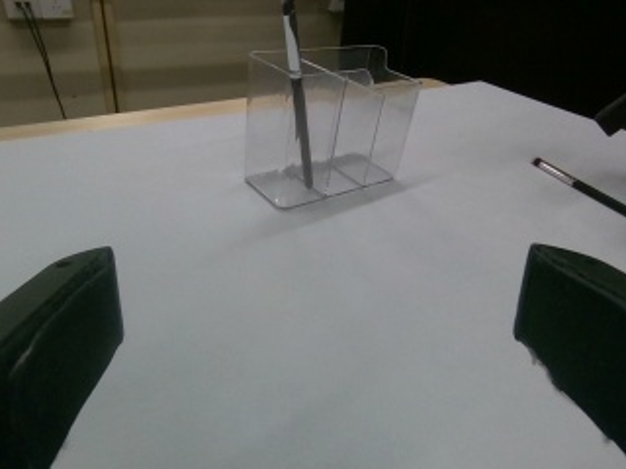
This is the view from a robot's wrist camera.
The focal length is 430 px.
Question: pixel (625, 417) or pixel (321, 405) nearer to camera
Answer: Pixel (625, 417)

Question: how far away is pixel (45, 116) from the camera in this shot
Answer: 1.28 meters

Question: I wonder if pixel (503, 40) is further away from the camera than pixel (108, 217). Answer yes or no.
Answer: Yes

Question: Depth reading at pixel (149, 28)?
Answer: 1.37 meters

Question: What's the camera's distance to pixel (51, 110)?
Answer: 1.28 meters

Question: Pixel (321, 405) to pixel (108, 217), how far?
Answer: 0.20 meters

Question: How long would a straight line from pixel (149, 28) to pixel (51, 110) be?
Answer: 0.42 meters

